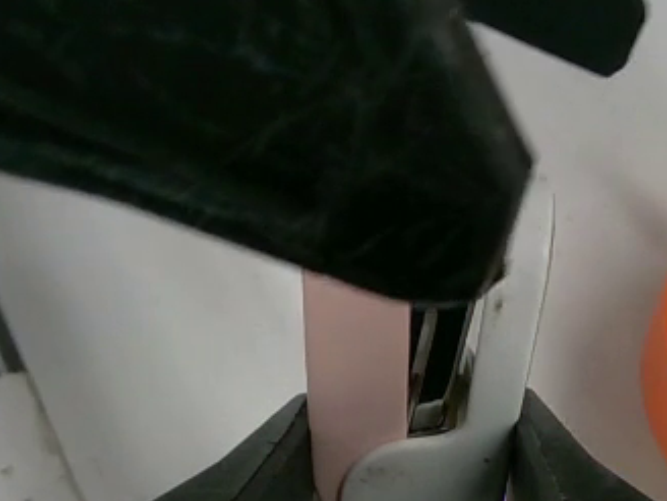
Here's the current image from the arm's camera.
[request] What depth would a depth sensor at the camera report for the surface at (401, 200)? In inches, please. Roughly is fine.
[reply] 2 inches.
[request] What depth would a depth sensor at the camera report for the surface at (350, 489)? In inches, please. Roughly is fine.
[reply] 5 inches.
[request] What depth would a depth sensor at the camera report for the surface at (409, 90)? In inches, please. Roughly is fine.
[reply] 2 inches.
